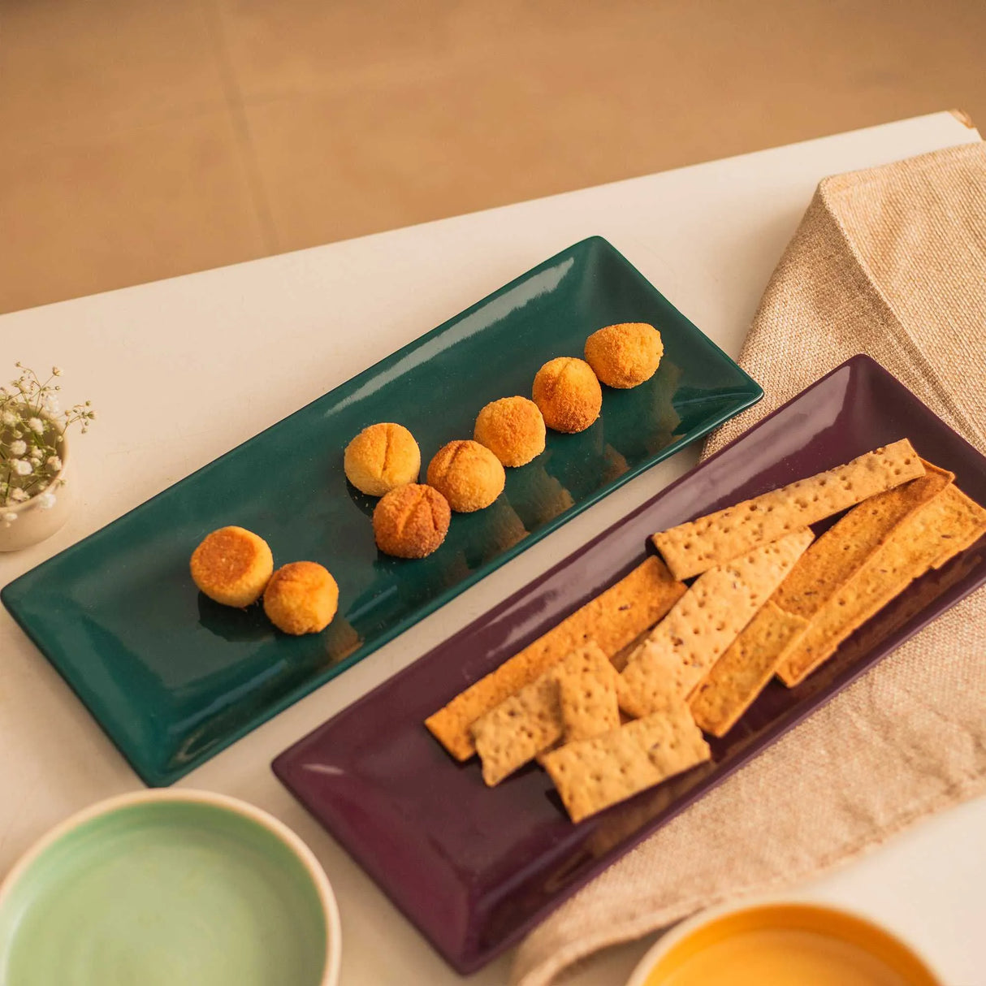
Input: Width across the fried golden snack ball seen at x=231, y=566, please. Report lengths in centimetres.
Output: About 3 centimetres.
